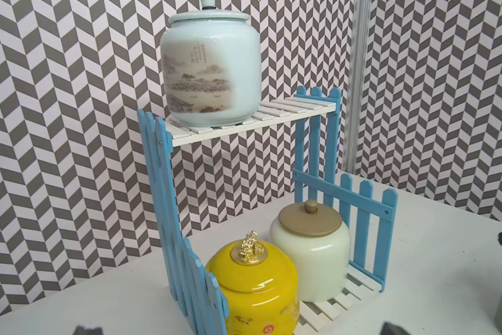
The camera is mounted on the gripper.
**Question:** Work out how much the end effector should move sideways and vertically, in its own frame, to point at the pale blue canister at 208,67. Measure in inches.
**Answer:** 0.8 inches left, 1.6 inches up

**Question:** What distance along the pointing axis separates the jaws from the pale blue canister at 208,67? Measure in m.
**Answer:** approximately 0.264 meters

